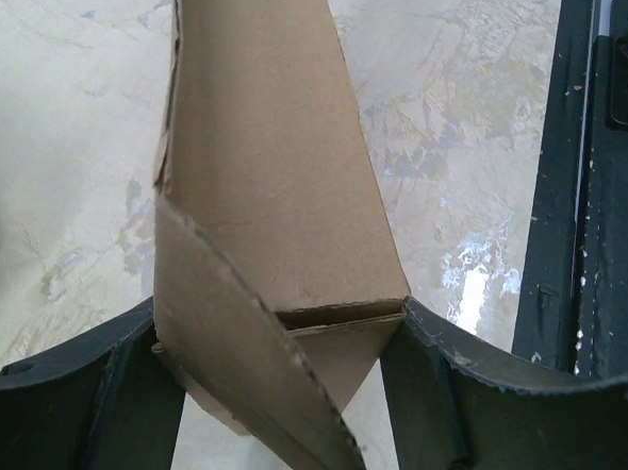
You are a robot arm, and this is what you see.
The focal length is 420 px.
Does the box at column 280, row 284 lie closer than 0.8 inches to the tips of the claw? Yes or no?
No.
